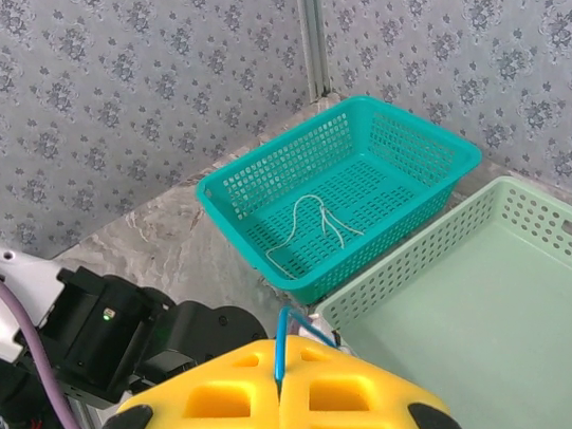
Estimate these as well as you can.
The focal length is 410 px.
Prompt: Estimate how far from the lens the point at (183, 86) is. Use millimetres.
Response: 780 millimetres.

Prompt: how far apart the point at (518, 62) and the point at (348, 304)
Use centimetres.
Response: 43.5 centimetres.

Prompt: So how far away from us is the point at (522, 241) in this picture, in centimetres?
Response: 58.0 centimetres.

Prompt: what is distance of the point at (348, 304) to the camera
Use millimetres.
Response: 497 millimetres.

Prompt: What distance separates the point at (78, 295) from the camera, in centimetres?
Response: 28.9 centimetres.

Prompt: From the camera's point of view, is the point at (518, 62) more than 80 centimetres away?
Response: No.

